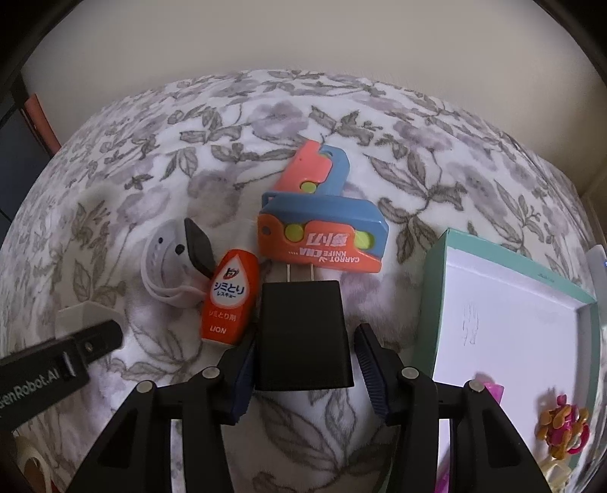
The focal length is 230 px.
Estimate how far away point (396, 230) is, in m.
0.151
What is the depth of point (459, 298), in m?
0.128
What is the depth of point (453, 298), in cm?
12.8
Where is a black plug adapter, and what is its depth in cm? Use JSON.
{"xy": [302, 334], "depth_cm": 9.7}
